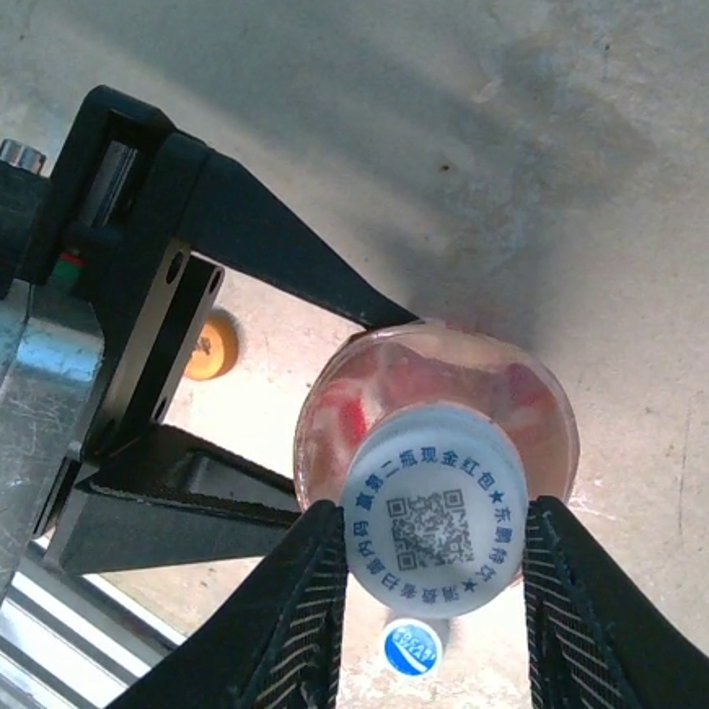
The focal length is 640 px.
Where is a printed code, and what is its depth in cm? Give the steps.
Location: (431, 525)
Edge pixels: (393, 536), (467, 524)
Apparent size = sqrt((467 - 393)**2 + (536 - 524)**2) = 75 px
Real size ~ 1.1 cm
Distance from the camera = focal length * real size / apparent size = 640 * 1.1 / 75 = 9.4 cm
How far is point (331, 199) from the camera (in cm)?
28.8
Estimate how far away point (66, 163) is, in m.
0.13
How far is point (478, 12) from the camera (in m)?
0.27
